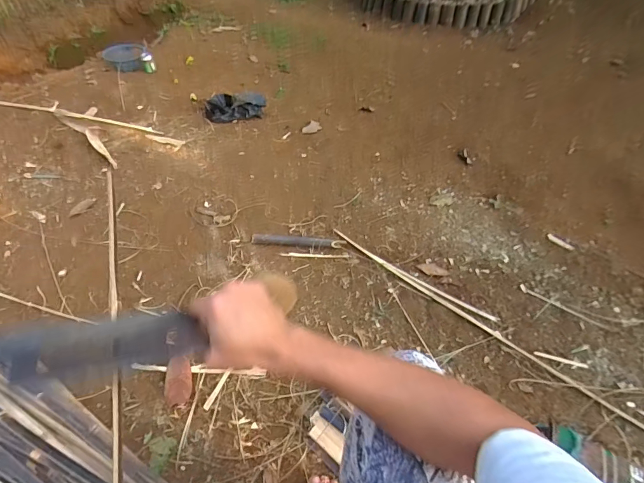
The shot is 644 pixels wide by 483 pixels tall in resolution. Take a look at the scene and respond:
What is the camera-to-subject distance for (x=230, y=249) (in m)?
1.252

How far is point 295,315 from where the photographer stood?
3.593 feet

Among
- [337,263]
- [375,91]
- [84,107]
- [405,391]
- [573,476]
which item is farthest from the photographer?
[375,91]

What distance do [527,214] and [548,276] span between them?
38.4 cm

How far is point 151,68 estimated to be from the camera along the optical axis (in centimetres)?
210.2

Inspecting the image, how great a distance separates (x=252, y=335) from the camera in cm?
37.9

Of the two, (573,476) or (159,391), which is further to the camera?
(159,391)

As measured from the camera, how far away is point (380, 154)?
178.0 centimetres

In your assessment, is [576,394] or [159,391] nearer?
[159,391]

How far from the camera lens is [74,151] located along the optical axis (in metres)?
1.542

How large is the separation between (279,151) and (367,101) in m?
0.755

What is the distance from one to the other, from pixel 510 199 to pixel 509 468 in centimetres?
159.4

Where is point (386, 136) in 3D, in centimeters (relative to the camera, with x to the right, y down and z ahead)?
(31.8, -53.1, 192.1)

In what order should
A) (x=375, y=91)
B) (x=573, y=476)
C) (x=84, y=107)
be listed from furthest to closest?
1. (x=375, y=91)
2. (x=84, y=107)
3. (x=573, y=476)

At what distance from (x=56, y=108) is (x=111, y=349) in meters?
1.451

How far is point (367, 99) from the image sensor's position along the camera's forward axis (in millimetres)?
2196

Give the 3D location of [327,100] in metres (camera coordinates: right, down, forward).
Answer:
(0.022, -0.785, 2.090)

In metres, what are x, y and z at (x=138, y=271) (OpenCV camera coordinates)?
(-0.572, 0.094, 1.134)

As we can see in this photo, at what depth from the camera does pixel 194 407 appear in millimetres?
878

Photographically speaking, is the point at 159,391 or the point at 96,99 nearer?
the point at 159,391

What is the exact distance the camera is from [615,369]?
107.3 cm

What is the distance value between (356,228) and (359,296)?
1.018ft

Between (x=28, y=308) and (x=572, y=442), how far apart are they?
140.9 centimetres
